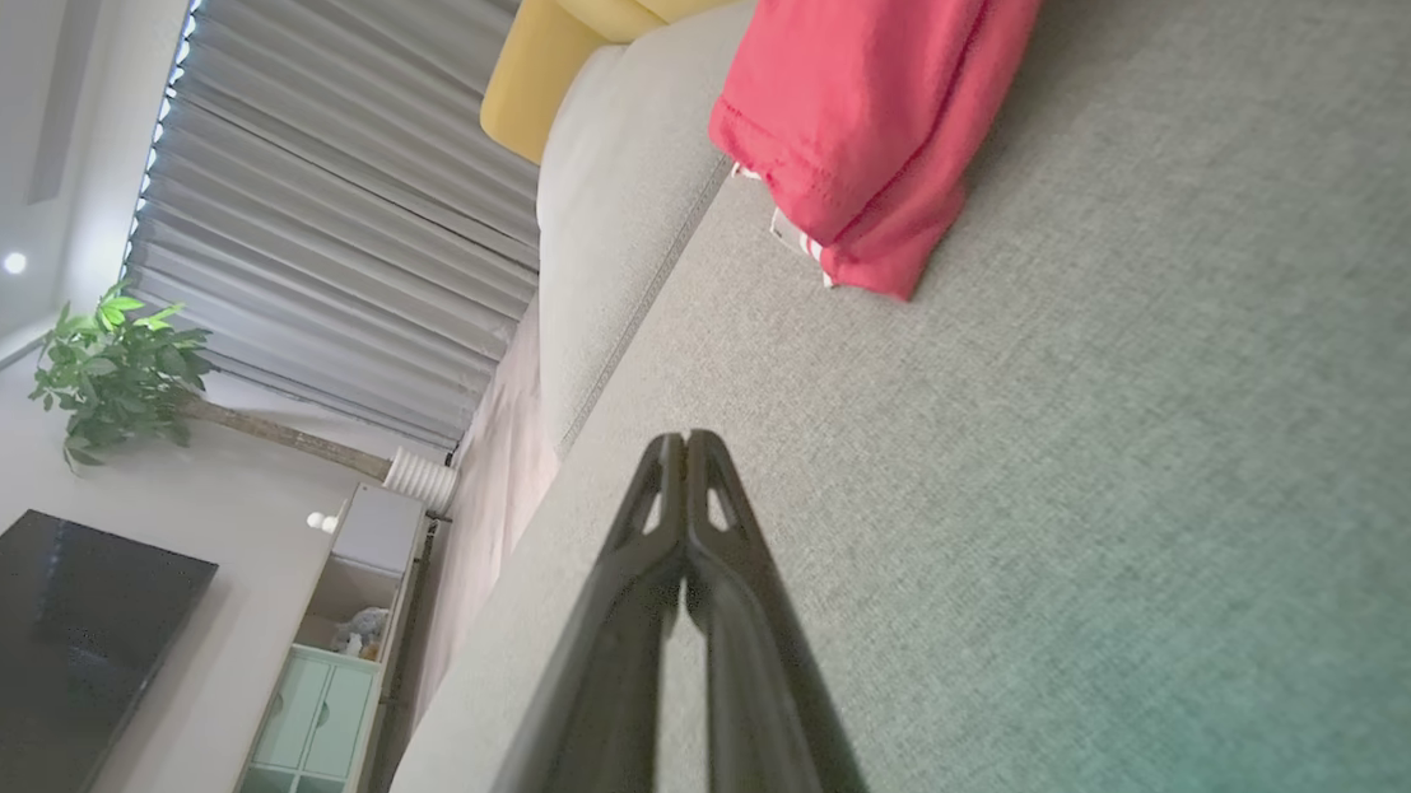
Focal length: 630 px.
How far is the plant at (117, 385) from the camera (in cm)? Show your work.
Real span ≈ 72.7 cm
Opposite edges: (92, 464), (141, 315)
Span in the image = sqrt((141 - 92)^2 + (464 - 315)^2) = 157 px
Distance = focal length * real span / span in the image = 630 * 72.7 / 157 = 291.7 cm
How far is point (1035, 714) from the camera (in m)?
0.121
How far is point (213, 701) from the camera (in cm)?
223.2
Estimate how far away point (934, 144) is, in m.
0.175
